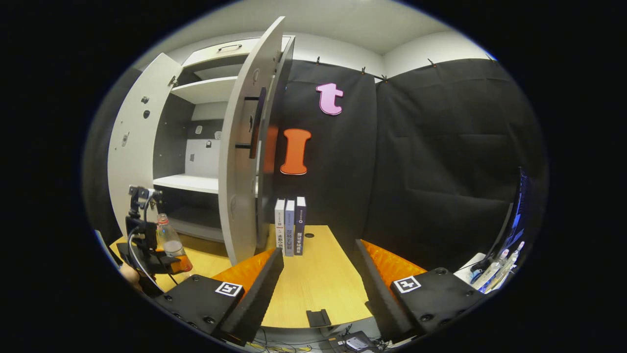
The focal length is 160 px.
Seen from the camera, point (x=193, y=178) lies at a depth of 573 millimetres.
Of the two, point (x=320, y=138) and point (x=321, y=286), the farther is point (x=320, y=138).
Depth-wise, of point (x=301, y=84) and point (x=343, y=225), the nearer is point (x=301, y=84).
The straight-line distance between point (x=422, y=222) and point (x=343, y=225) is 550 millimetres.
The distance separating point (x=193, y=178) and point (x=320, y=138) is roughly 772 millimetres.
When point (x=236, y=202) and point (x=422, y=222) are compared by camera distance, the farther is point (x=422, y=222).
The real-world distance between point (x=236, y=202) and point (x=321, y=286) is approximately 456 millimetres.
